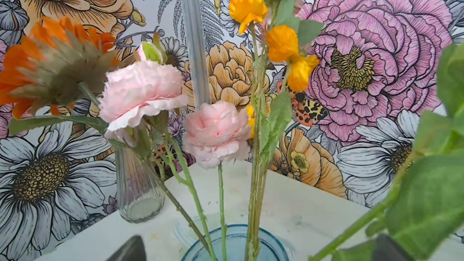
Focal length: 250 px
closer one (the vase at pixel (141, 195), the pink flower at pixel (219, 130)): pink flower
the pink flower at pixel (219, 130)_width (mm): 69
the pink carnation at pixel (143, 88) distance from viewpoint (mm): 198
